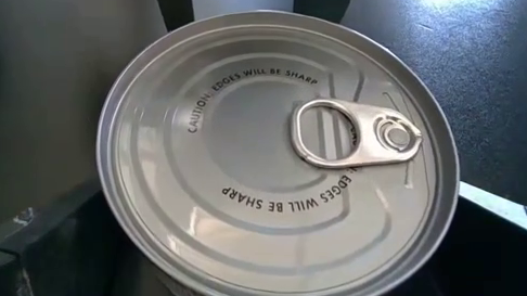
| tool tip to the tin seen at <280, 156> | 0.027 m. |
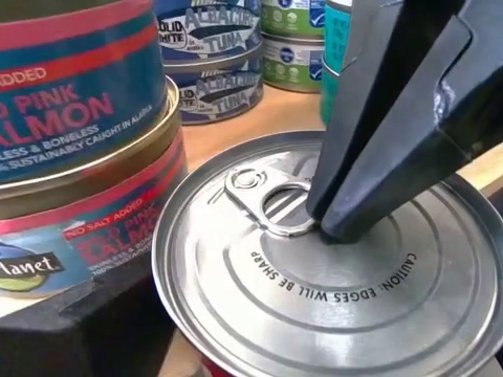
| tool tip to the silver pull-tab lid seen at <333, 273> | 0.027 m. |
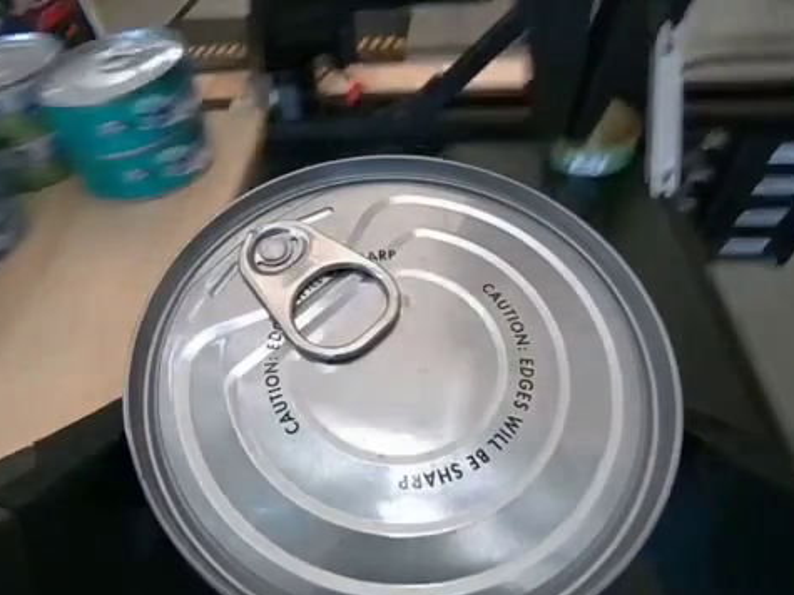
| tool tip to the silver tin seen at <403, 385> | 0.023 m. |
